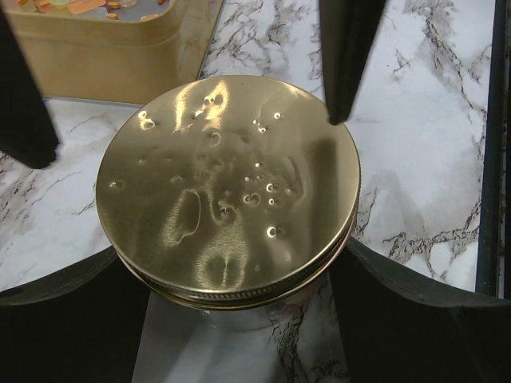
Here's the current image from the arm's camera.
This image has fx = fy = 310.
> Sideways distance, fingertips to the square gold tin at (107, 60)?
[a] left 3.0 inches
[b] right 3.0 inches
a
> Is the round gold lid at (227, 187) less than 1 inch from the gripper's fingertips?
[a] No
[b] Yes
a
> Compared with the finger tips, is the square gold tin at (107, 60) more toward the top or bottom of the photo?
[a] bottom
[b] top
b
